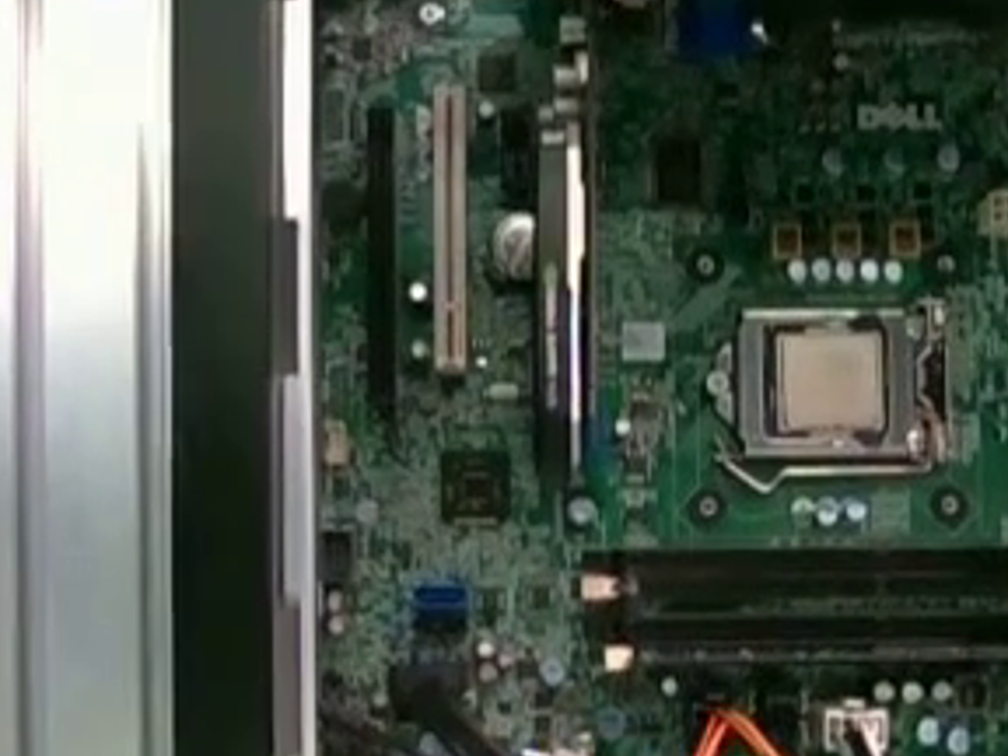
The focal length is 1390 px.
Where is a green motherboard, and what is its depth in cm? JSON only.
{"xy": [754, 316], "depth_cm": 42.3}
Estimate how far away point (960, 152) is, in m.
0.428
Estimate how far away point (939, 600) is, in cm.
42.1
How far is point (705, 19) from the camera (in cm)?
41.6
